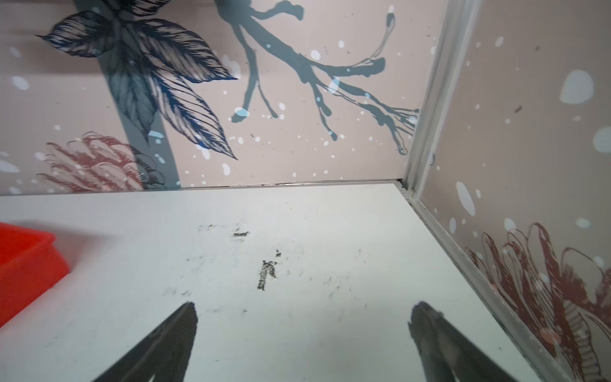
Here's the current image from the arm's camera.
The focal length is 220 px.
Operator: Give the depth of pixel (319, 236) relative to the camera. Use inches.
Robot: The depth is 14.8 inches.
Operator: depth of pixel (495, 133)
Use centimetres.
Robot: Roughly 33.3 centimetres.
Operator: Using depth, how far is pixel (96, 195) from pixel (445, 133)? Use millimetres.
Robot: approx 741 millimetres
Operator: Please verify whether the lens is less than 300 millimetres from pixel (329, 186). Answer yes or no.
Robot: No
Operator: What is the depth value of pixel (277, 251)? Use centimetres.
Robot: I'd estimate 34.9 centimetres.
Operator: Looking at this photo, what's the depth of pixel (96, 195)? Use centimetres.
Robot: That's 46.9 centimetres.
